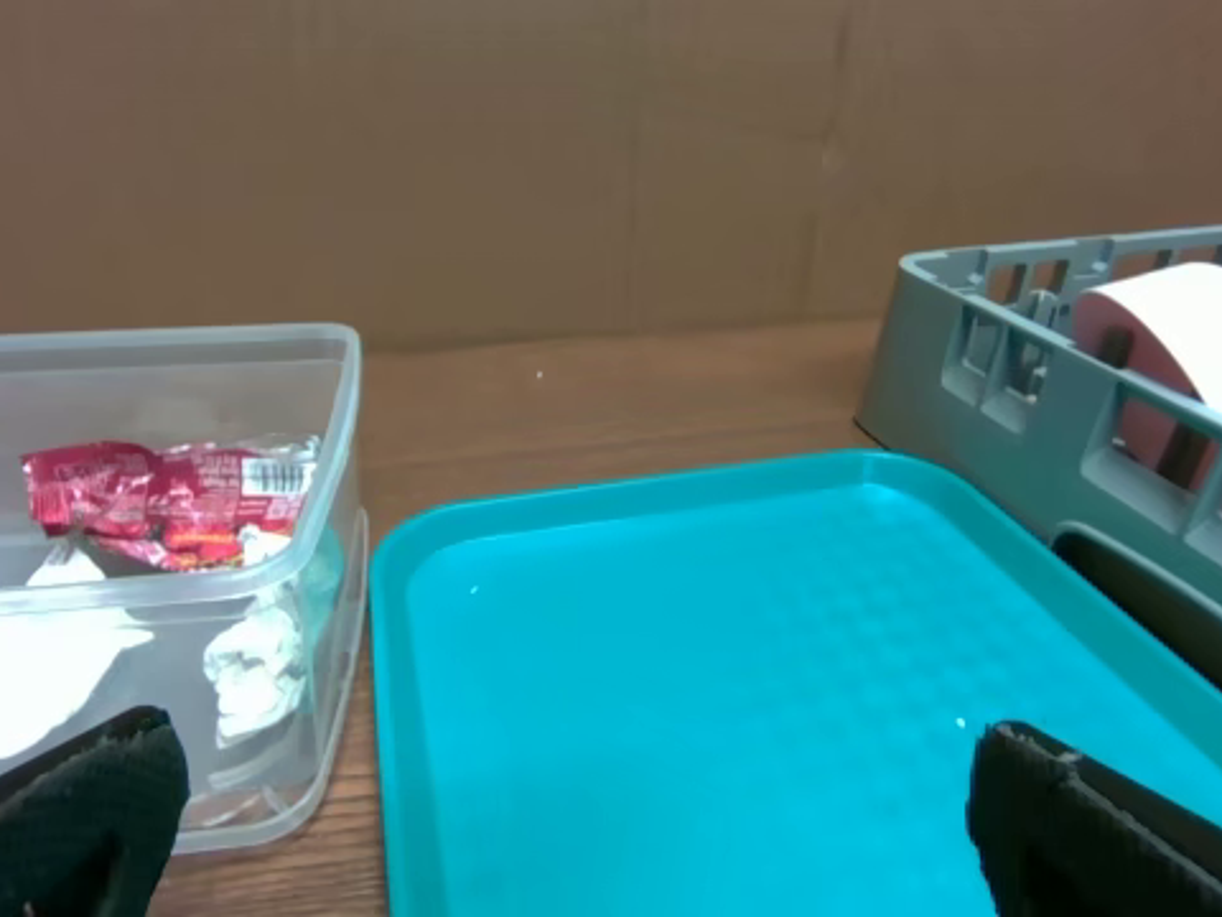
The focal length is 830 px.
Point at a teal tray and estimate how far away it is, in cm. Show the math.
Pixel: (706, 658)
Edge pixels: (378, 691), (1201, 677)
Size in pixels = sqrt((1201 - 378)^2 + (691 - 677)^2) = 823 px
True size ≈ 30.9 cm
Depth = focal length * true size / size in pixels = 830 * 30.9 / 823 = 31.2 cm
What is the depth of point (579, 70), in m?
0.540
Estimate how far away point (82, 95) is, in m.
0.496
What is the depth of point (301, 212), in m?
0.553
